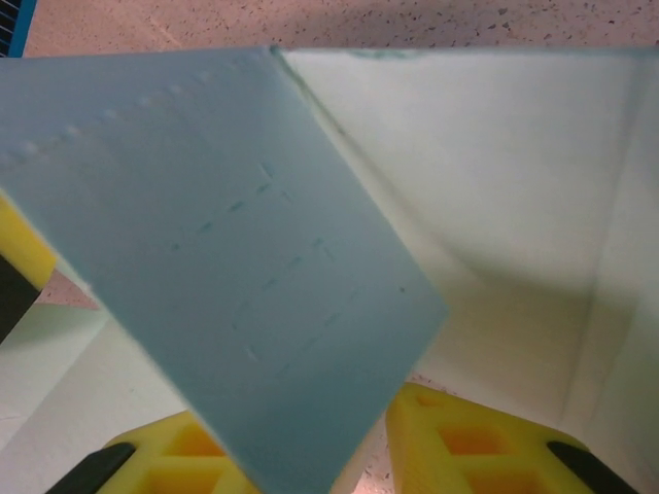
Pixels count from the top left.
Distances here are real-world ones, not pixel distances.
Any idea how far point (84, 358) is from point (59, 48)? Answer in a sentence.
In the real scene, point (84, 358) and point (59, 48) are separated by 46.0 cm, point to point.
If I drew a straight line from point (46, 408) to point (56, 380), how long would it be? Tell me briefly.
The estimated distance from point (56, 380) to point (46, 408) is 1.2 cm.
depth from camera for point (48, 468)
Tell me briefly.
The distance from the camera to point (48, 468) is 16.9 cm.
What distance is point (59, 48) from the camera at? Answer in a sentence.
The estimated depth of point (59, 48) from the camera is 47.7 cm.
